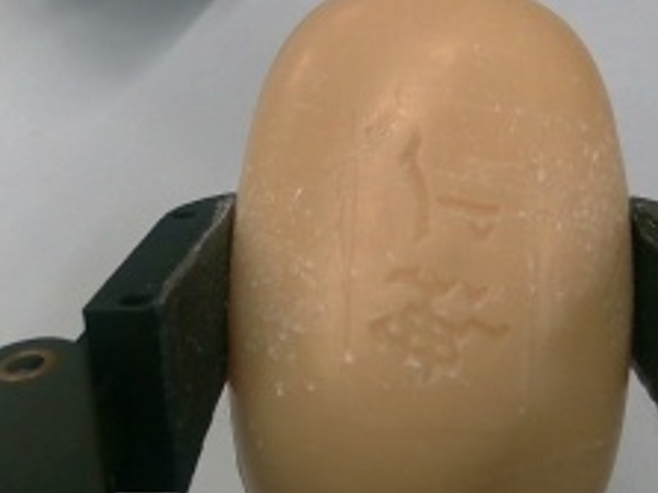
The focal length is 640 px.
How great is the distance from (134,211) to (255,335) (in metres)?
0.138

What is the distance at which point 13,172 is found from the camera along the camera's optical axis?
0.219 m

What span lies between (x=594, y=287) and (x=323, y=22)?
0.052 meters

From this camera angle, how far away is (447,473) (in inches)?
2.96

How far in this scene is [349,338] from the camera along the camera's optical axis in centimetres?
7.6

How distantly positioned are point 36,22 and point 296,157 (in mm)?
193

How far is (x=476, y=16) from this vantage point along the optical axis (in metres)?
0.087

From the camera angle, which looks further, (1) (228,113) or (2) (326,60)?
(1) (228,113)

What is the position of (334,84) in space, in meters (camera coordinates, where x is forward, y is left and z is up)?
(0.085, -0.001, 0.021)

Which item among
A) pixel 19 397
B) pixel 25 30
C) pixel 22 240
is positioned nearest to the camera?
pixel 19 397

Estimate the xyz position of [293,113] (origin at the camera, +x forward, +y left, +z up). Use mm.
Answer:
(86, 4, 18)

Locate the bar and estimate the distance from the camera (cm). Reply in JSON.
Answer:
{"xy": [432, 346], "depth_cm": 7.5}

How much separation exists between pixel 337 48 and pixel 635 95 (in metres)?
0.149

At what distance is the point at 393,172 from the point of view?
79 mm

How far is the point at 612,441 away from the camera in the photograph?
82 mm

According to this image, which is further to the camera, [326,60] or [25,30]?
[25,30]

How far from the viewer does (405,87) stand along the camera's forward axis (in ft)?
0.268

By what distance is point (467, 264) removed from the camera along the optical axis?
0.076 metres
